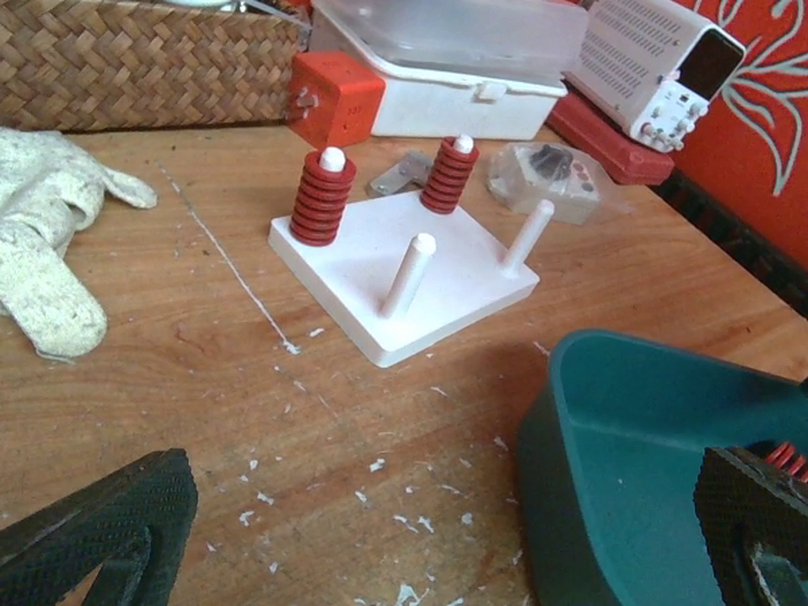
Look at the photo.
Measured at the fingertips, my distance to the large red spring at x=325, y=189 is 9.3 inches.
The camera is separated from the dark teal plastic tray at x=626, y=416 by 12.5 inches.
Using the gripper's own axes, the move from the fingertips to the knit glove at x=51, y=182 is 7.7 inches left, 0.3 inches up and 7.1 inches forward.
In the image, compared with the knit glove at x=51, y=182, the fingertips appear lower.
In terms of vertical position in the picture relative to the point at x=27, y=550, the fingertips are further up.
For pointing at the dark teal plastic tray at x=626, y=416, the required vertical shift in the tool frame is down.
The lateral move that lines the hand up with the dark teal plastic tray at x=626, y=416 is 4.4 inches right.
